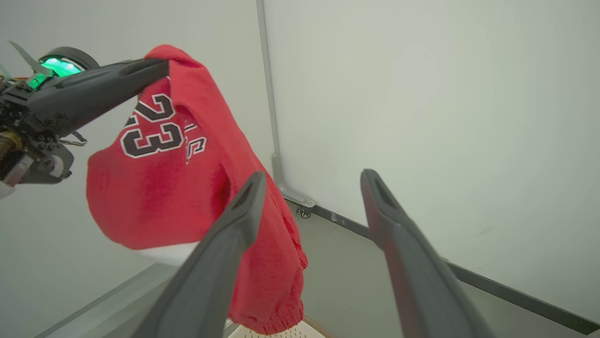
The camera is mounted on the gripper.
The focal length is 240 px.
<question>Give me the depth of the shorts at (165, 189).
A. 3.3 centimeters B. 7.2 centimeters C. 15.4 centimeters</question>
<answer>C</answer>
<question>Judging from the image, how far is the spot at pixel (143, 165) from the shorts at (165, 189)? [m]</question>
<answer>0.019 meters.</answer>
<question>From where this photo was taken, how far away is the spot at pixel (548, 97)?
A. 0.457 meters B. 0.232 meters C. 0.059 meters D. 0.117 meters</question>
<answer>A</answer>
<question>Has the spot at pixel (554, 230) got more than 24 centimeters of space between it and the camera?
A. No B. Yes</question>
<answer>B</answer>
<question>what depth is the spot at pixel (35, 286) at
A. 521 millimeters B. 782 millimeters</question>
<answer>A</answer>
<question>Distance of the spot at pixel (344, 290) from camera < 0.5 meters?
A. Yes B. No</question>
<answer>B</answer>
